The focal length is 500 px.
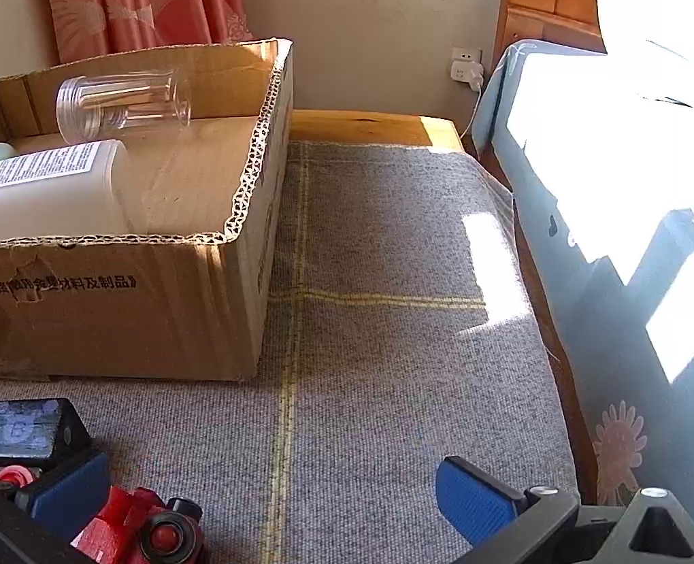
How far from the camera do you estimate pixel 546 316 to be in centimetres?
90.8

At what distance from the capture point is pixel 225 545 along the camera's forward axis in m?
0.158

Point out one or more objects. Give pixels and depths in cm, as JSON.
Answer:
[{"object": "grey checked mat", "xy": [360, 295], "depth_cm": 25.6}, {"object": "red toy engine", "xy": [138, 535], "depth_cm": 12.7}, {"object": "cardboard box", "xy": [32, 307], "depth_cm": 16.6}]

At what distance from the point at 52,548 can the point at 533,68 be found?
3.806 ft

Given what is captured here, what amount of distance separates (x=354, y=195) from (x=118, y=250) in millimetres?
192

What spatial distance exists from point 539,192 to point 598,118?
0.682 feet

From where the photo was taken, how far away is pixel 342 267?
27.1cm

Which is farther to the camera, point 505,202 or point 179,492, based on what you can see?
point 505,202

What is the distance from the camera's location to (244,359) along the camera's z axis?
194 mm

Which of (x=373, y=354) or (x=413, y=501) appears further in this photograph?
(x=373, y=354)

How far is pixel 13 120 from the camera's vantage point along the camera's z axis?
348 millimetres

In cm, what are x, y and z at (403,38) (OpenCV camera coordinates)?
(17.5, -68.0, 129.8)

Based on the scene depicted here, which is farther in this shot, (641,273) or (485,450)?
(641,273)

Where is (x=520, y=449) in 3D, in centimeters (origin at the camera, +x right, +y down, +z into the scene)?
(7.4, 6.7, 19.6)

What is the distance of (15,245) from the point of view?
0.146 metres

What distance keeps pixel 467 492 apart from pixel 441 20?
4.626ft

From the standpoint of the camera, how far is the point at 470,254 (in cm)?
28.6

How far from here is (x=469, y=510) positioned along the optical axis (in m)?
0.112
